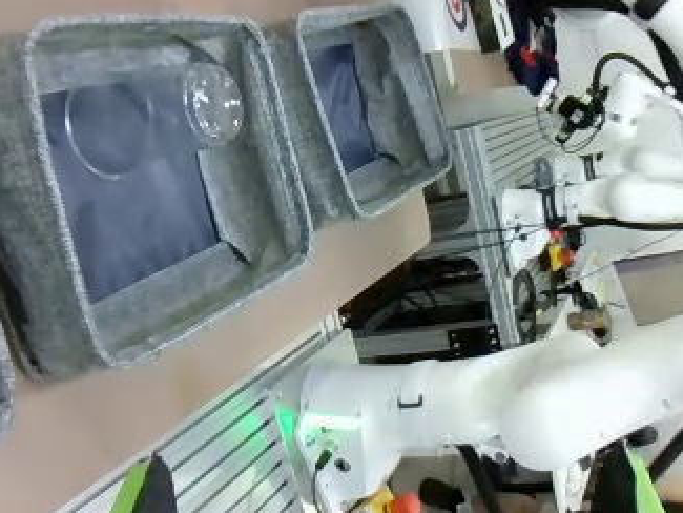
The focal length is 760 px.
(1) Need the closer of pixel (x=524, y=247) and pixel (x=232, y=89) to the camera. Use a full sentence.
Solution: Weighing pixel (x=524, y=247) against pixel (x=232, y=89) for camera distance, the nearer is pixel (x=232, y=89).
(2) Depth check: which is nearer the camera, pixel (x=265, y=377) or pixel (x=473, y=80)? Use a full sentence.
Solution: Measured from the camera, the closer of pixel (x=265, y=377) and pixel (x=473, y=80) is pixel (x=265, y=377).
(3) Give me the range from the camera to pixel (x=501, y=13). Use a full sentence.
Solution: The camera is separated from pixel (x=501, y=13) by 7.6 feet.
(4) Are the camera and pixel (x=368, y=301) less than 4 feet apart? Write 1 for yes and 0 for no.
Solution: 0
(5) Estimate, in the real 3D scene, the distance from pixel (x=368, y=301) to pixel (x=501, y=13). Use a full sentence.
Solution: The distance separating pixel (x=368, y=301) and pixel (x=501, y=13) is roughly 3.4 feet.
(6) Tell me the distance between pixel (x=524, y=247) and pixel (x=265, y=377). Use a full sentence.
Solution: Measured point to point, pixel (x=524, y=247) and pixel (x=265, y=377) are 4.1 feet apart.
